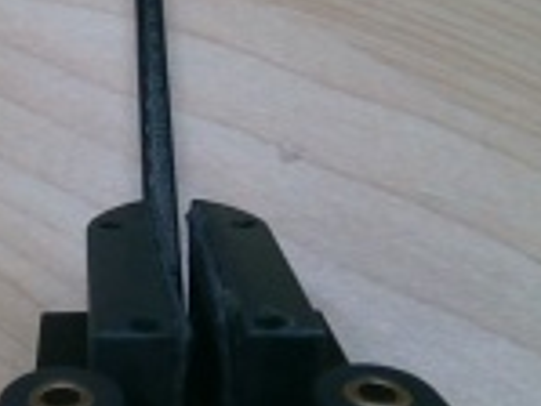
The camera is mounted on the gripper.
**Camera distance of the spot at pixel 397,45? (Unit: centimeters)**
About 14.5 centimetres from the camera.

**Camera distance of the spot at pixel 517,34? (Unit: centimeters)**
About 14.9 centimetres from the camera.

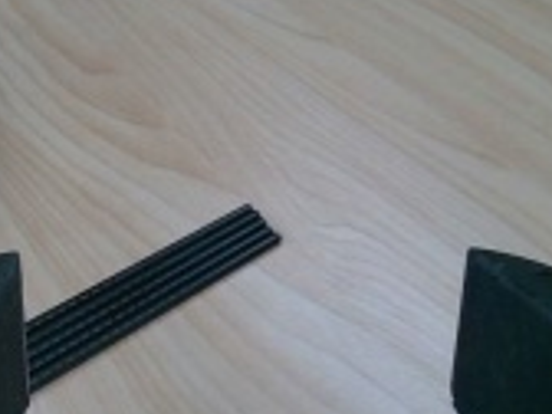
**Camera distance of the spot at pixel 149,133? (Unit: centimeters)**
About 33.0 centimetres from the camera.

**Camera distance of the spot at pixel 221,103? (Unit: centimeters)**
About 34.1 centimetres from the camera.

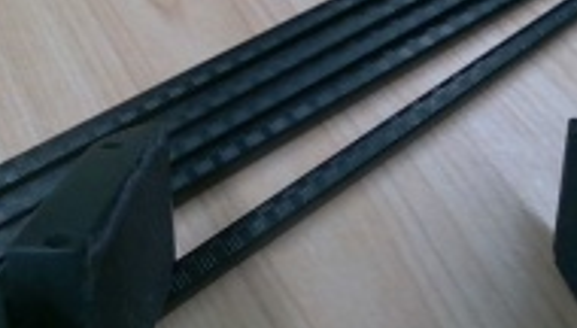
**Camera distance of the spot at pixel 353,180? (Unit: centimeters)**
About 11.5 centimetres from the camera.

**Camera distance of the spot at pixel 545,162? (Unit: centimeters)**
About 11.3 centimetres from the camera.

